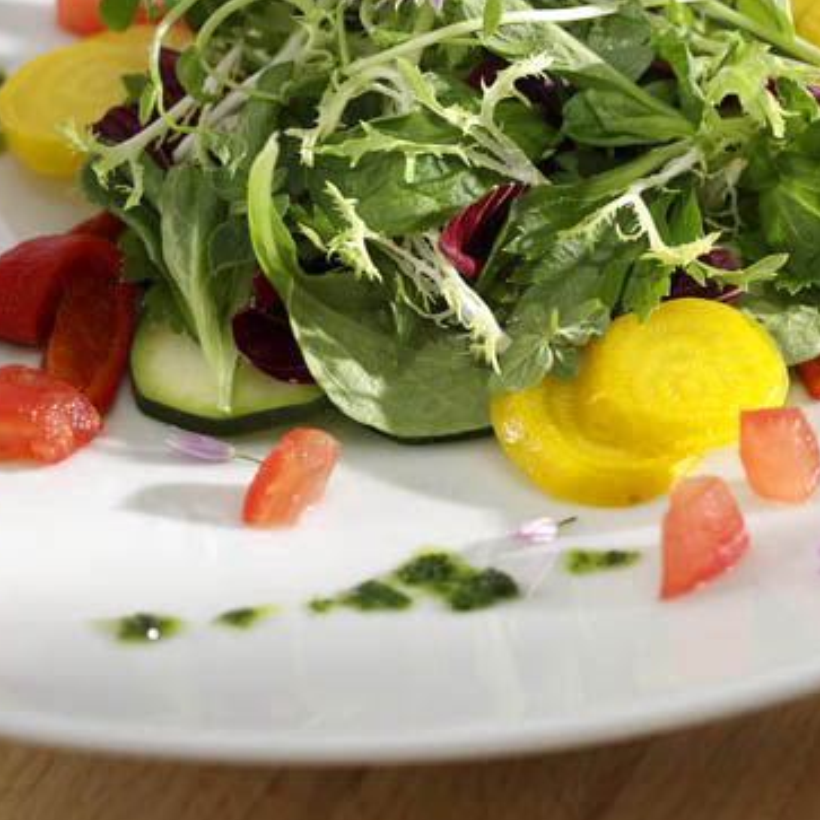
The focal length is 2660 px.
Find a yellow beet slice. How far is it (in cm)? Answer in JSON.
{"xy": [577, 450], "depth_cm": 37.2}
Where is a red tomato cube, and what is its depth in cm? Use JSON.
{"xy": [28, 416], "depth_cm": 37.8}
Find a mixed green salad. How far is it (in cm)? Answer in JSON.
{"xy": [495, 116], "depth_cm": 40.8}
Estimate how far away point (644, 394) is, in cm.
37.7
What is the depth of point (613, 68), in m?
0.405
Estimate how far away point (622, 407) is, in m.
0.376
